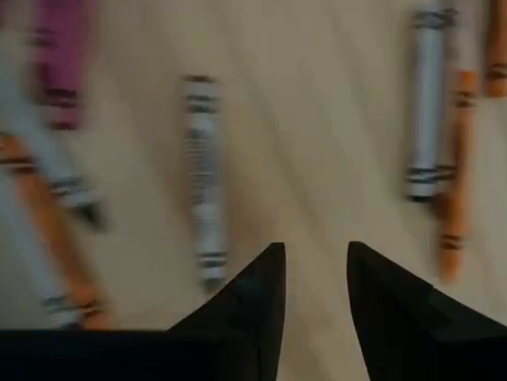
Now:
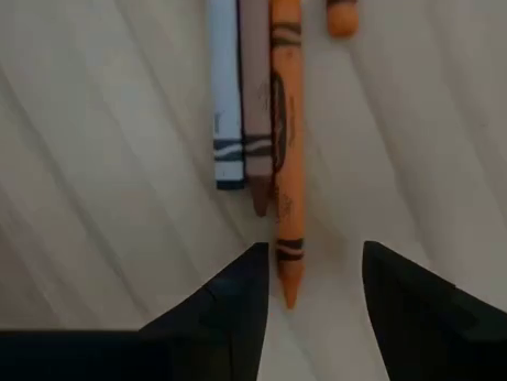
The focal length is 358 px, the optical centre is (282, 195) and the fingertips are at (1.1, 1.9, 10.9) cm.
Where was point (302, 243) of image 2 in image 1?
[464, 238]
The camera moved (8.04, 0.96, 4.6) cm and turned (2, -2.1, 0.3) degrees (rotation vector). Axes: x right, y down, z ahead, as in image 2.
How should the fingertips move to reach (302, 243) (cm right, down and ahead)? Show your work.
Same point in image 1: (464, 238)
Lens distortion: small
With the camera's turn undone = (464, 238) rotated by (-2, 2.1, -0.3) degrees = (482, 251)
Parallax in x = 482 − 302 = 180 px
Pixels from centre = 482 − 282 = 200 px
Depth = (focal length × move right − pixels from centre × move ahead) / parallax = (358 × 8.04 − 200 × 4.6) / 180 = (2878.32 − 920) / 180 = 1958.32 / 180 = 10.9 cm
Right of the camera = (x − centre x) × depth / focal length = (302 − 282) × 10.9 / 358 = 0.6 cm
Down from the camera = (y − centre y) × depth / focal length = (243 − 195) × 10.9 / 358 = 1.5 cm
From the fingertips = (right, down, depth) − fingertips = (0.6, 1.5, 10.9) − (1.1, 1.9, 10.9) = (-0.5, -0.4, 0.0) cm
If I closed now, would that point be between the fingertips? yes
